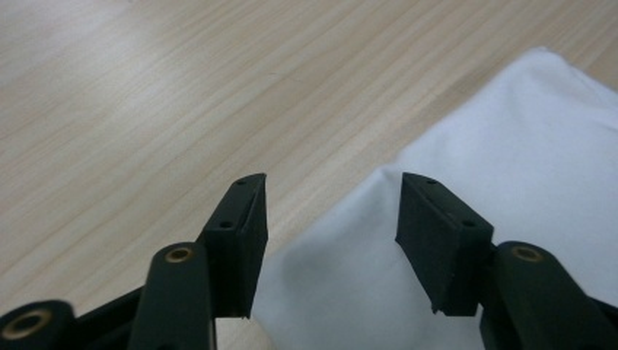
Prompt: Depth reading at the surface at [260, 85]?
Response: around 0.167 m

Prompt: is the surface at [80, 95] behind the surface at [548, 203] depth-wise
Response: yep

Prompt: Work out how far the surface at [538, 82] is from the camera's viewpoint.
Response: around 0.147 m

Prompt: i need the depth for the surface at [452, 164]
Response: around 0.136 m

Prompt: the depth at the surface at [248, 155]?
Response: around 0.152 m

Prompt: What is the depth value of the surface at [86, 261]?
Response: around 0.140 m

